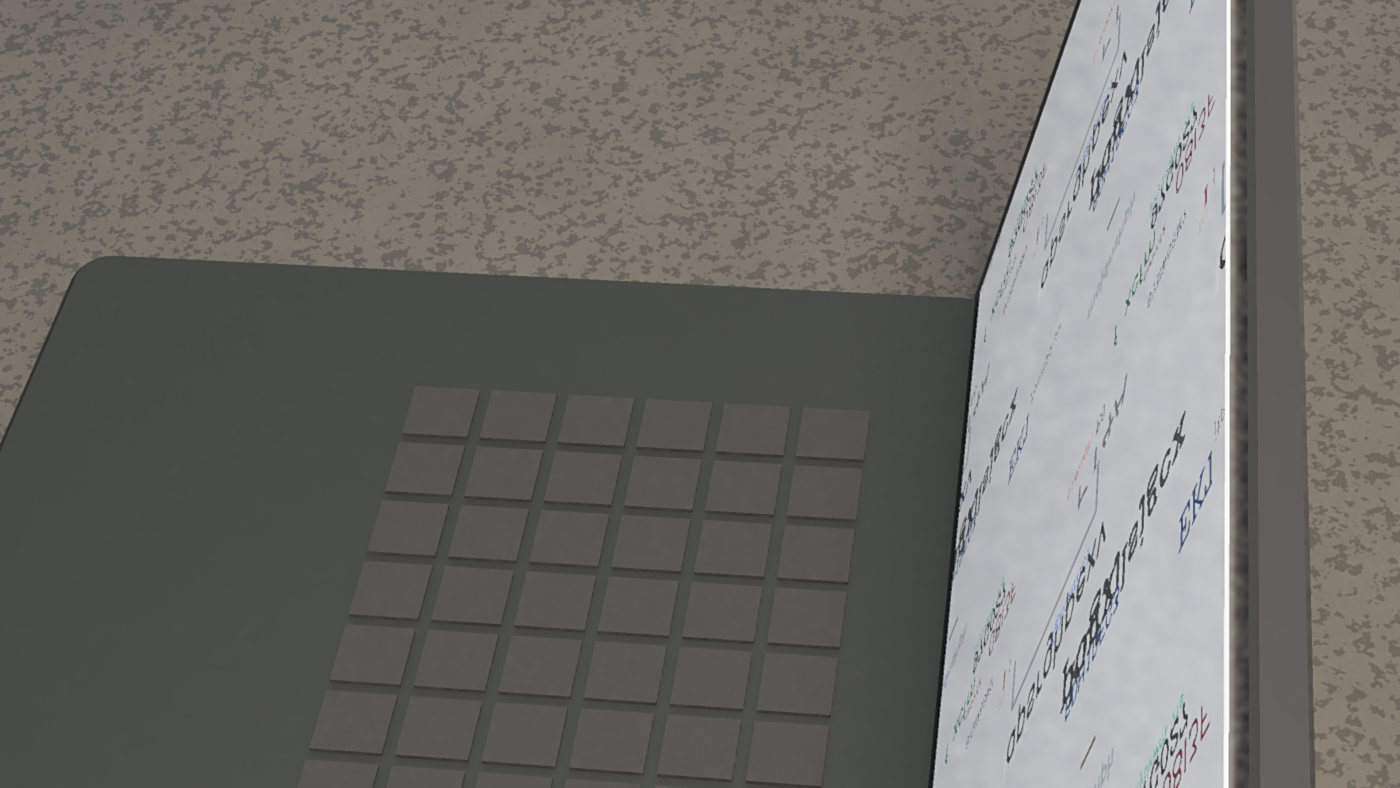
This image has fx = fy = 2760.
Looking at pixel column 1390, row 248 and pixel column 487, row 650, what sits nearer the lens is pixel column 487, row 650.
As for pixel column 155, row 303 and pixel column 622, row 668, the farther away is pixel column 155, row 303.
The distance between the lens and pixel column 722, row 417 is 65.8 cm.
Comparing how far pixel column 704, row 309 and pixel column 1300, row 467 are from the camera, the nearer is pixel column 1300, row 467.
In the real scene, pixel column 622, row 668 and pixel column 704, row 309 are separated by 11.6 cm, point to point.
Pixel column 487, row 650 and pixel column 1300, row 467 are 28.8 cm apart.
